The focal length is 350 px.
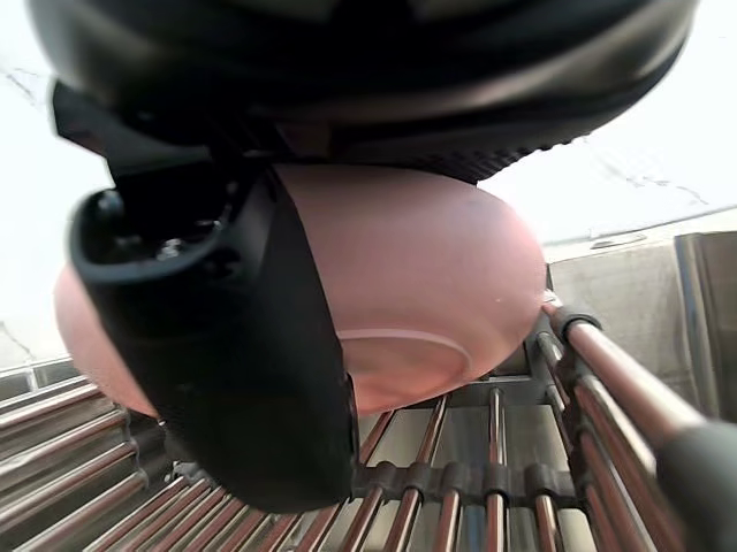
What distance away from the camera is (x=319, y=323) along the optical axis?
0.065 meters

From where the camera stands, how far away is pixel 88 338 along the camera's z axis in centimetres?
8.0

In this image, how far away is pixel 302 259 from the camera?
0.062 metres

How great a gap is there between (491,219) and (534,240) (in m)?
0.021

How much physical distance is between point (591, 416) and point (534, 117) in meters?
0.066

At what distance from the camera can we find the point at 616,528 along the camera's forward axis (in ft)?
0.208

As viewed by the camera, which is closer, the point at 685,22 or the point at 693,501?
the point at 693,501

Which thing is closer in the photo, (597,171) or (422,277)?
(422,277)

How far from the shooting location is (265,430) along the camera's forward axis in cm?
6.0

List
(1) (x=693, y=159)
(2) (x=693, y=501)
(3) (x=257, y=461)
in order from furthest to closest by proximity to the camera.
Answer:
1. (1) (x=693, y=159)
2. (3) (x=257, y=461)
3. (2) (x=693, y=501)

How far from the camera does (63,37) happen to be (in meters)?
0.041

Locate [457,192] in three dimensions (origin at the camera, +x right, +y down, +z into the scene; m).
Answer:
(0.018, -0.019, 0.075)

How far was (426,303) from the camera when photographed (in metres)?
0.080

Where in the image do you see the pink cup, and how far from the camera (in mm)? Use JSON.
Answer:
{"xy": [449, 276], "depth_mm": 80}

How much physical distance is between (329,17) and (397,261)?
0.046m

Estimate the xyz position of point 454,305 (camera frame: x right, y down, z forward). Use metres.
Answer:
(0.019, 0.006, 0.083)

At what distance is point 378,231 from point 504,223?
0.032 m

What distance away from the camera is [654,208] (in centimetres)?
30.4
